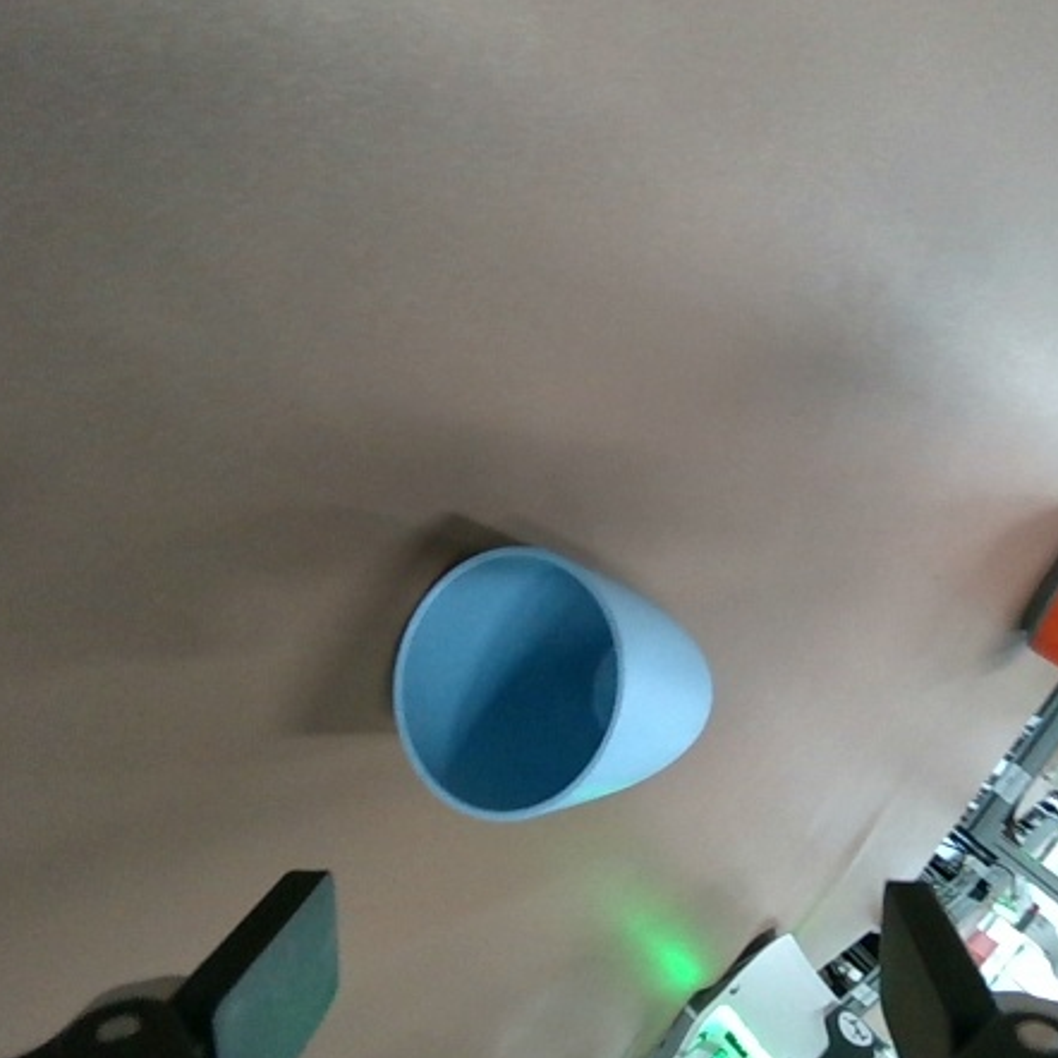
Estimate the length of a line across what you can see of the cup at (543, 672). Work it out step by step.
Real span: about 8.4 cm
Edge pixels: (501, 545), (586, 800)
Apparent span = sqrt((586 - 501)^2 + (800 - 545)^2) = 269 px
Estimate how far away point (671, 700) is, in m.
0.325
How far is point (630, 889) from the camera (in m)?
0.574
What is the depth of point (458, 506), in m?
0.275
